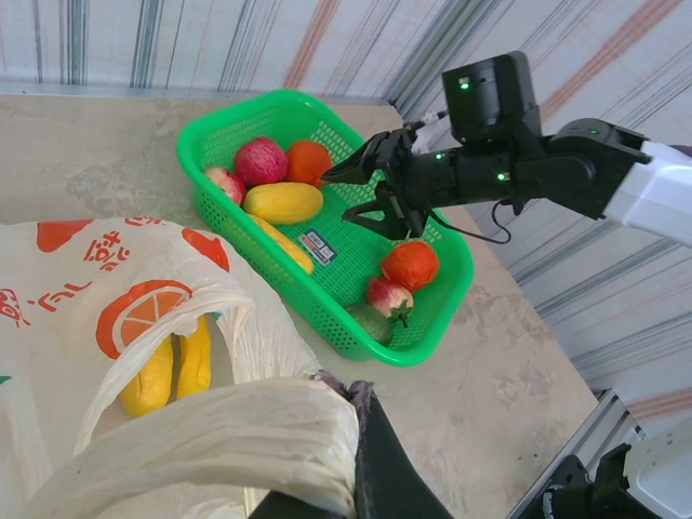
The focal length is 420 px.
**1 inch wide hole, the fruit near (287, 202) pass or not**
no

**I want to know how far the fruit near (287, 202) is from the camera.**
around 21.3 inches

**Say which is more distant from the camera: the bag or the green basket.**
the green basket

